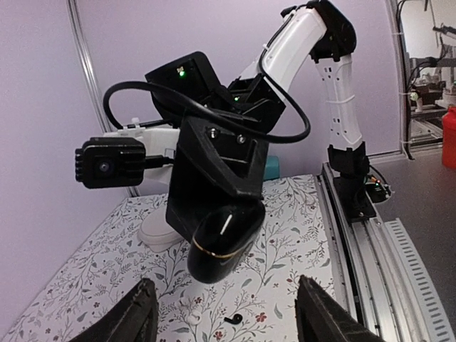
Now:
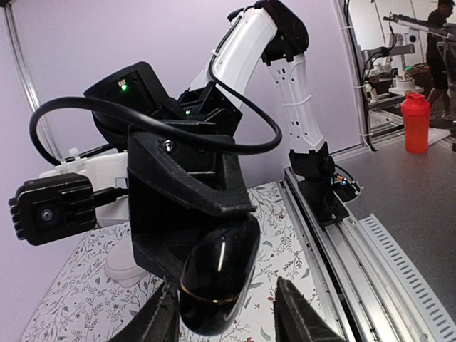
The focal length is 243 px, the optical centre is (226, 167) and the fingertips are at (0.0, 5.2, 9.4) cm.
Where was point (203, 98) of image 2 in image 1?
[251, 88]
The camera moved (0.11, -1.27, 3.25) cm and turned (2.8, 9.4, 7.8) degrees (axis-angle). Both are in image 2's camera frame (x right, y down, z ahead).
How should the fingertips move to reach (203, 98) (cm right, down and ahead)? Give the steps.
Match in image 1: (251, 88)
Lens distortion: small
With the camera's turn undone = (251, 88) rotated by (-2.8, -9.4, -7.8) degrees = (201, 101)
Shift in y = 101 - 98 = 3 px, too small to triangulate
Depth ≈ 26.2 cm
Right of the camera ≈ -2.5 cm
Down from the camera ≈ -7.7 cm
From the fingertips = (right, down, depth) - fingertips = (-2.5, -7.7, 26.2) - (0.0, 5.2, 9.4) = (-2.5, -12.9, 16.8) cm
Between the fingers? no
